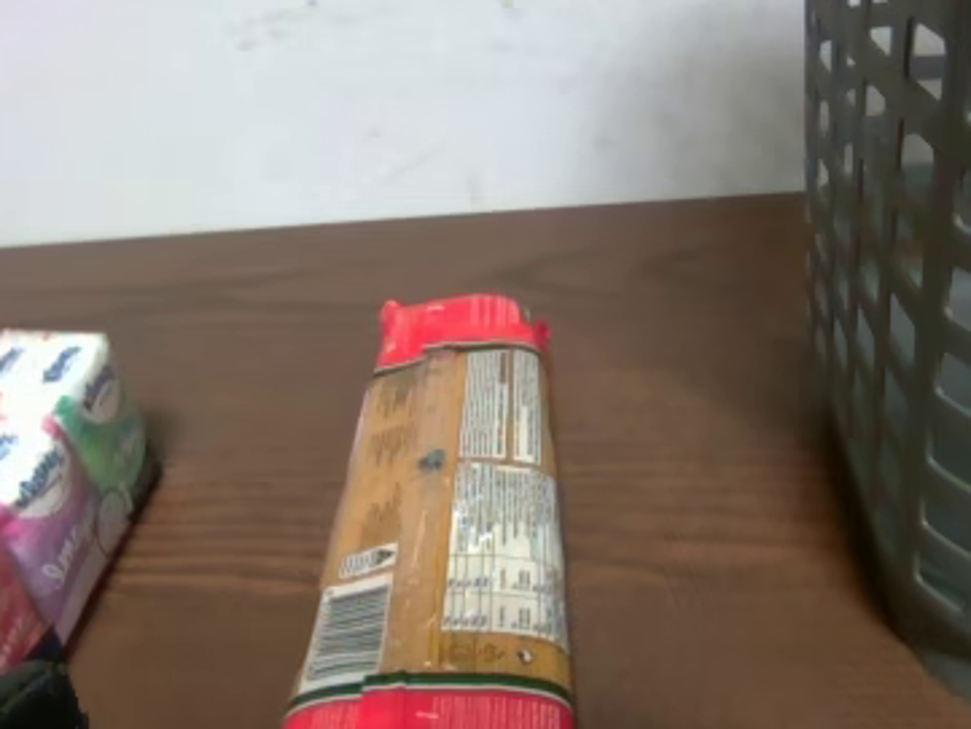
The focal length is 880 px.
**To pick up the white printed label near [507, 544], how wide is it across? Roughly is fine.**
4 centimeters.

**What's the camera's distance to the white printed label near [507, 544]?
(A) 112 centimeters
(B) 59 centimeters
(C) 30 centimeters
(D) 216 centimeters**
(C)

